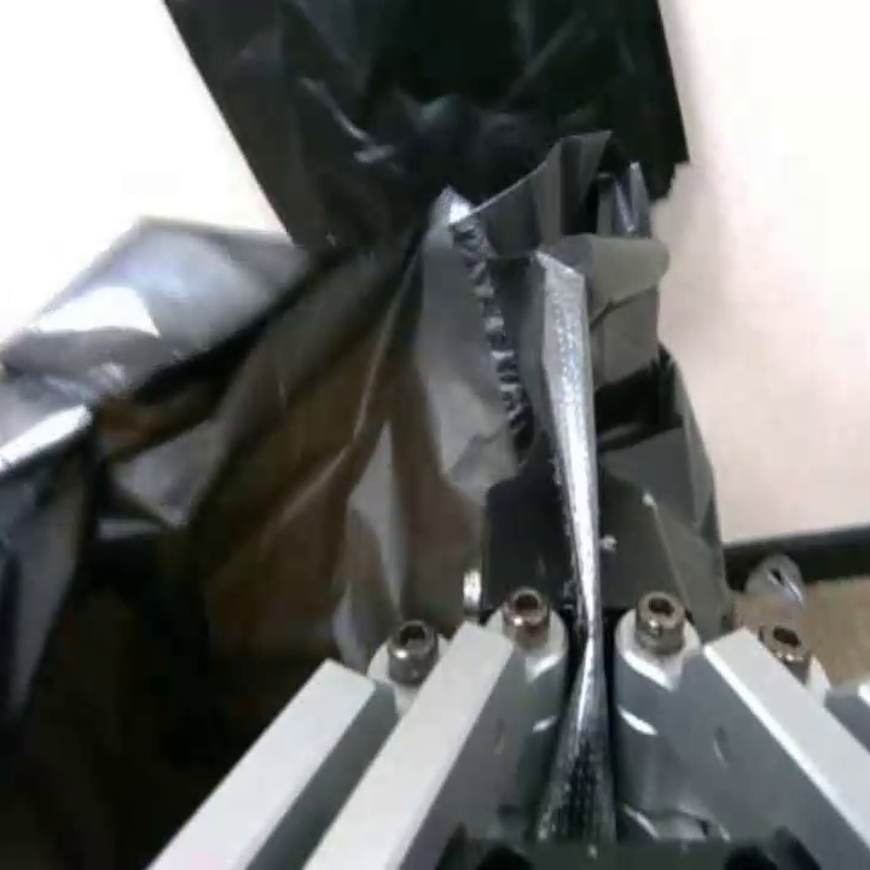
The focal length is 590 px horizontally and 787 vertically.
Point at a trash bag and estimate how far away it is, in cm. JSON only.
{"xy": [363, 106], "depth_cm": 39.0}
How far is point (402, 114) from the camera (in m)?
0.386
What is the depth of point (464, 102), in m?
0.374
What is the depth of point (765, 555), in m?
0.648
